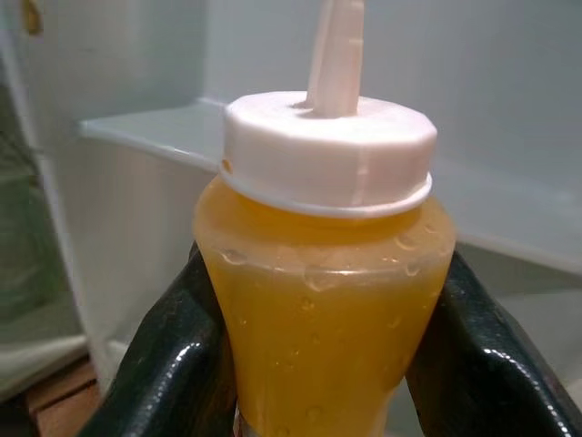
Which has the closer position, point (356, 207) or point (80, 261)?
point (356, 207)

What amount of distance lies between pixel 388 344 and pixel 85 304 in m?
0.310

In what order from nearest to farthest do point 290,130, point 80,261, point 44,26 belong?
point 290,130 < point 44,26 < point 80,261

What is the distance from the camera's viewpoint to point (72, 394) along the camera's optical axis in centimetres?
49.1

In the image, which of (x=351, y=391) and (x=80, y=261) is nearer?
(x=351, y=391)

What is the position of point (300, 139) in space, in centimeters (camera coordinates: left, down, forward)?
(-0.1, -1.1, 5.3)

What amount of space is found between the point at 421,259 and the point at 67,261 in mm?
282

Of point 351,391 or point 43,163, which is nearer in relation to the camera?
point 351,391

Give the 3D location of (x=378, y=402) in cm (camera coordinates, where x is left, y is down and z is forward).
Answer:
(-1.6, 3.5, 6.8)

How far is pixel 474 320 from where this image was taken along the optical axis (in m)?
0.058

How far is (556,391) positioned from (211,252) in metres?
0.056

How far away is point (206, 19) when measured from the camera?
0.217 m

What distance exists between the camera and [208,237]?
6.1 cm

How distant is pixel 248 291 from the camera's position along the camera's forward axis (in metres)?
0.056

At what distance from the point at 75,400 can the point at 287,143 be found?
22.48 inches

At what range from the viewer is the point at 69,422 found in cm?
46.5

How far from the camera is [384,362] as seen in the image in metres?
0.062

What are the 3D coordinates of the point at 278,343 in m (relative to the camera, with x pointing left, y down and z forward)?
(0.002, 0.021, 0.059)

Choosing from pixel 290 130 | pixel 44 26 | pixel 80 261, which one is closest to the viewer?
pixel 290 130

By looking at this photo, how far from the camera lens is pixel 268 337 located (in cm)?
5.9

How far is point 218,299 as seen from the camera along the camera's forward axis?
0.199ft

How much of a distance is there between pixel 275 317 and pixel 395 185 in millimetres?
28
